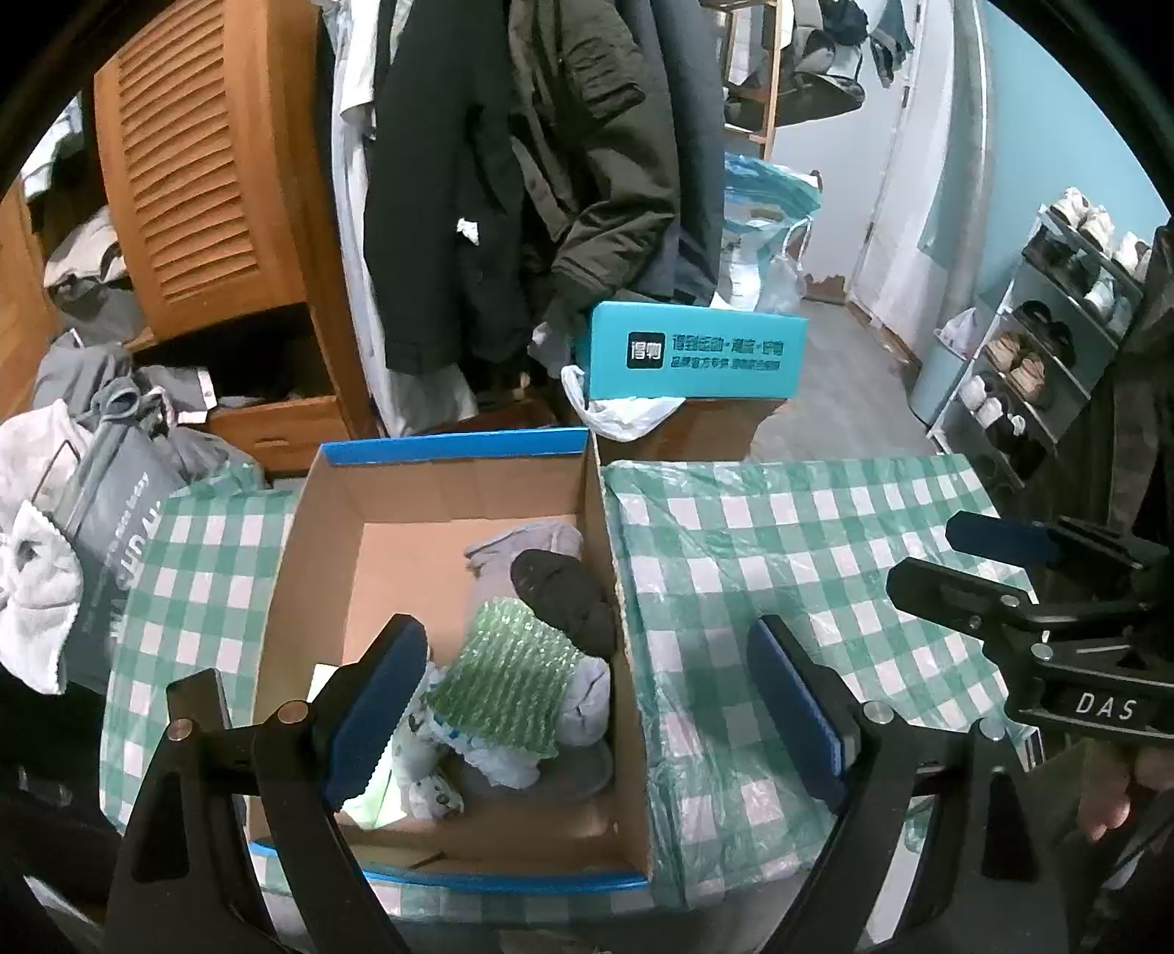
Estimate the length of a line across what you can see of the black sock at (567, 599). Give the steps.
True span ≈ 4.4 cm
Endpoints: (548, 625), (589, 572)
Span in the image = √((589 - 548)² + (625 - 572)²) = 67 px
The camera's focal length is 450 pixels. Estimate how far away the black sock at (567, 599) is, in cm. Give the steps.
Distance from the camera = focal length × true span / span in the image = 450 × 4.4 / 67 = 29.6 cm
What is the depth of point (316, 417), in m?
0.753
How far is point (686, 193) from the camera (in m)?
0.481
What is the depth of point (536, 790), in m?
0.252
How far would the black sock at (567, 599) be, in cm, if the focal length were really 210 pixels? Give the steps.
Distance from the camera = focal length × true span / span in the image = 210 × 4.4 / 67 = 13.8 cm
